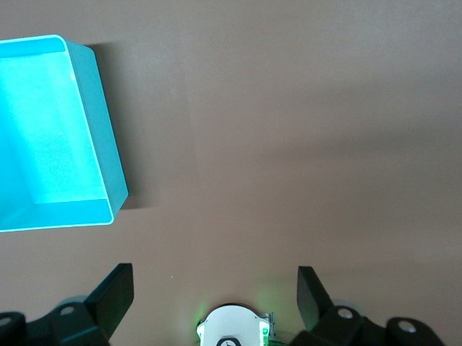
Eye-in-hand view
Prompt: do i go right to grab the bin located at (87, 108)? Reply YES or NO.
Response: NO

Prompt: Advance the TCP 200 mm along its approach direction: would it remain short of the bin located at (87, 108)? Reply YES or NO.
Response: YES

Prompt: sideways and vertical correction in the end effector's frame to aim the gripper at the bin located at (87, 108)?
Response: 234 mm left, then 149 mm up

